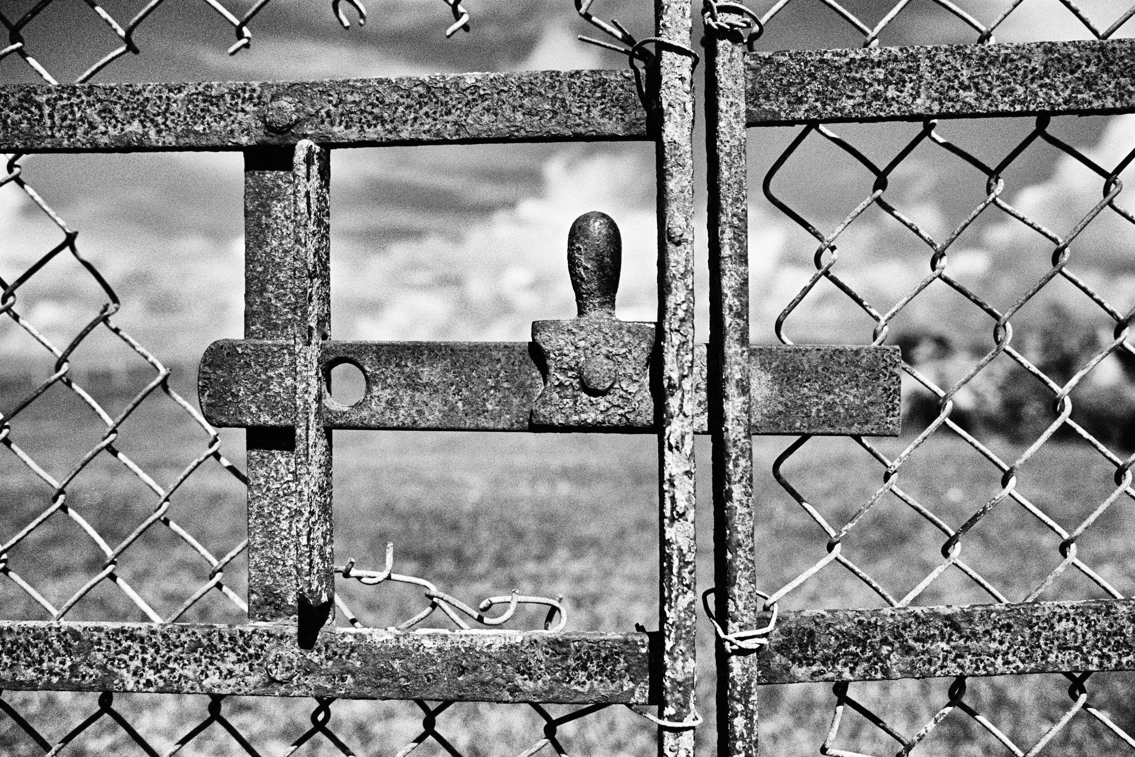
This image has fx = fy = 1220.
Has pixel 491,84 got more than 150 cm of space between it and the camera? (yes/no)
no
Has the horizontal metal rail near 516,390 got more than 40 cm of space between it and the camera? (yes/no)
yes
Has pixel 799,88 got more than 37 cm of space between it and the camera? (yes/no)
yes
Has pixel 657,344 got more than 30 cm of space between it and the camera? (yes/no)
yes
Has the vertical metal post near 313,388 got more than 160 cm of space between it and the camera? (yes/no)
no
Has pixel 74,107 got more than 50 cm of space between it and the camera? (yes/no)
yes
